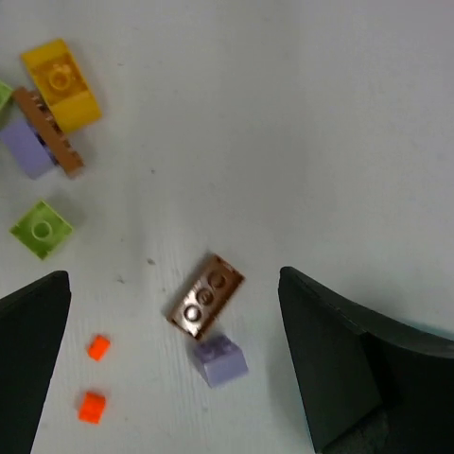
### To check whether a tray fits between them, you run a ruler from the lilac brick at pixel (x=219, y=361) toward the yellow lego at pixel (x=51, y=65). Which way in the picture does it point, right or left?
left

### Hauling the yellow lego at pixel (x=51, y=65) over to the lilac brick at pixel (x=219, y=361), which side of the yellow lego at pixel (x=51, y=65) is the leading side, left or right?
right

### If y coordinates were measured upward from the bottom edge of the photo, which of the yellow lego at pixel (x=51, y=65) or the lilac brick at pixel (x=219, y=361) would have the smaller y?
the lilac brick

